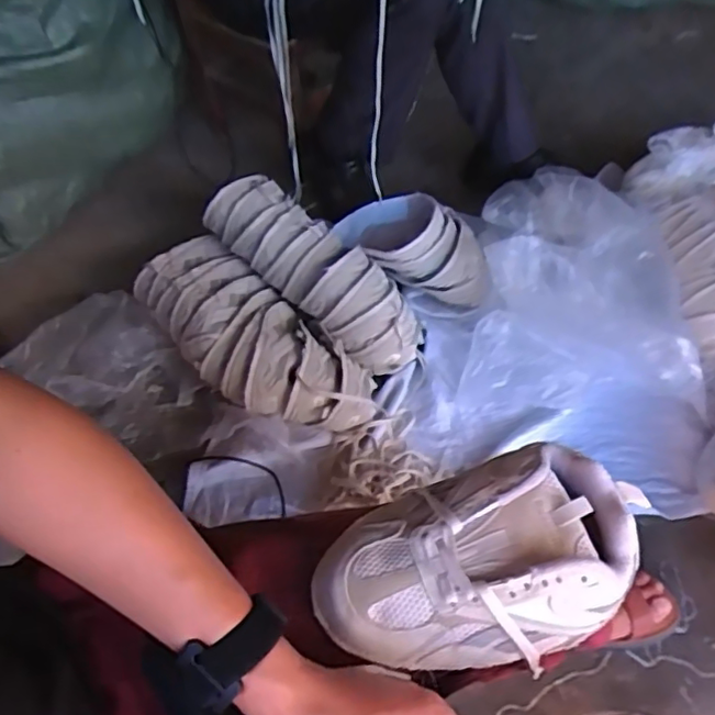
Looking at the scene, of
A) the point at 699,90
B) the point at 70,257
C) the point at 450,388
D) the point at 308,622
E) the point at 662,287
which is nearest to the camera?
the point at 308,622

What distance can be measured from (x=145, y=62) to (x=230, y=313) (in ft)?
1.53

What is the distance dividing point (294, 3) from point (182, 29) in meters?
0.32

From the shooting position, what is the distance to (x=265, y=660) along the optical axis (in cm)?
33.0

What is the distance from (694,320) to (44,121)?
109.9 cm

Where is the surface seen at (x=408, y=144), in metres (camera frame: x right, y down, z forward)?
(0.101, -0.428, 1.230)

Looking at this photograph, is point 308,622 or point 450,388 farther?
point 450,388

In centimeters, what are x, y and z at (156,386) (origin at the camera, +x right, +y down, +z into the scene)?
(-32.5, 4.6, 100.3)

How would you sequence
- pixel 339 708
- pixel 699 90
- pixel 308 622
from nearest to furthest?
pixel 339 708 → pixel 308 622 → pixel 699 90

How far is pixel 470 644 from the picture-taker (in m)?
0.41

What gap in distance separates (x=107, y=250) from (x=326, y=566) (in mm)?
919

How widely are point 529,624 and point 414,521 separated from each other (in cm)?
9.7

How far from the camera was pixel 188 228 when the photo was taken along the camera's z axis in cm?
119.2

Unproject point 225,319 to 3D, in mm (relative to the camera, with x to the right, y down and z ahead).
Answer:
(-203, -60, 951)

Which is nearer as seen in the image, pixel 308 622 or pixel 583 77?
pixel 308 622

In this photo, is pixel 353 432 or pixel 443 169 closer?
pixel 353 432

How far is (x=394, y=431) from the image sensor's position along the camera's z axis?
37.97 inches

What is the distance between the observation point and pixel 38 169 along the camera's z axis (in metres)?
1.04

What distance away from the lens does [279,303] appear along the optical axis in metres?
1.01

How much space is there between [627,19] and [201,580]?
1580mm

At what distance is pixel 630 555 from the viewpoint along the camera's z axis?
1.354 ft

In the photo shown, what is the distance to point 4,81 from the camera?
0.93 metres

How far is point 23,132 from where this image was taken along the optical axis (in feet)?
3.27
